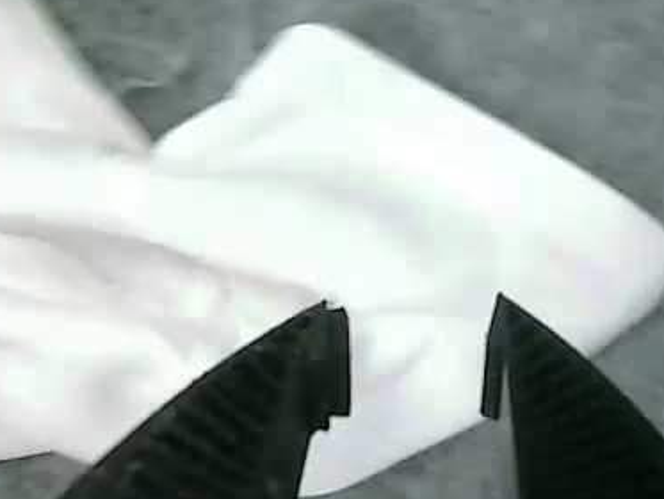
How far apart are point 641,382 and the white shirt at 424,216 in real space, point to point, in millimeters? roughly 69 mm
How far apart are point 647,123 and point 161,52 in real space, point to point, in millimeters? roughly 105 mm
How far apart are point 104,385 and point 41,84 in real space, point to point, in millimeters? roughly 65 mm
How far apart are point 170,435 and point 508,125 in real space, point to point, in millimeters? roughly 100 mm
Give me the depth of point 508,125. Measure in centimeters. Somewhere near 16.9 cm.
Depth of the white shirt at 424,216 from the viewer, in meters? I'd say 0.165 m.
